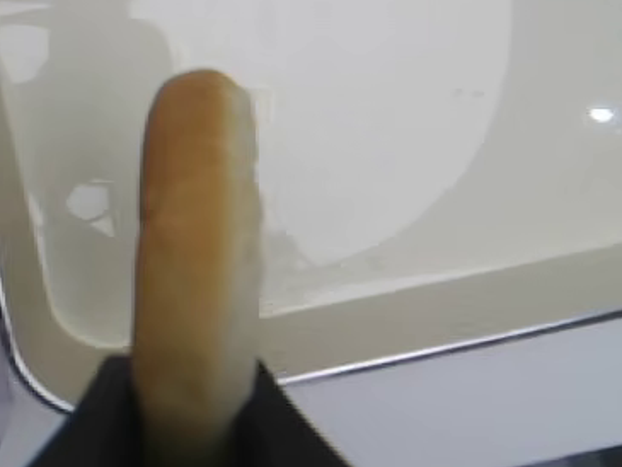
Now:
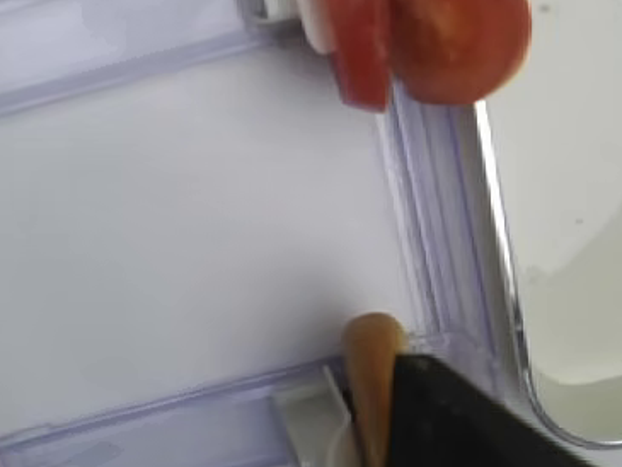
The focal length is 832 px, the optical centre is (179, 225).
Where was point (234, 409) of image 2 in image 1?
out of view
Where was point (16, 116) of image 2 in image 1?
out of view
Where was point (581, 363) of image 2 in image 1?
[118, 321]
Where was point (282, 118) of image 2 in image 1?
out of view
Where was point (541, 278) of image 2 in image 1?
[63, 218]
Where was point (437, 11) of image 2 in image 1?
out of view
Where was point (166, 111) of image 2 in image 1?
out of view
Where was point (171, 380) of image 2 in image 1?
out of view
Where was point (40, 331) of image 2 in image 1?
out of view
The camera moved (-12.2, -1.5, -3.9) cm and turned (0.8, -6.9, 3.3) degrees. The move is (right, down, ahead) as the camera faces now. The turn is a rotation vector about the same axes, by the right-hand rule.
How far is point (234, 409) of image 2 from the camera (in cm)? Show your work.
Same point in image 1: out of view, so can't triangulate
Depth ≈ 28.5 cm
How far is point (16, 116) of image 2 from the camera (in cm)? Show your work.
Same point in image 1: out of view, so can't triangulate
Depth ≈ 25.5 cm
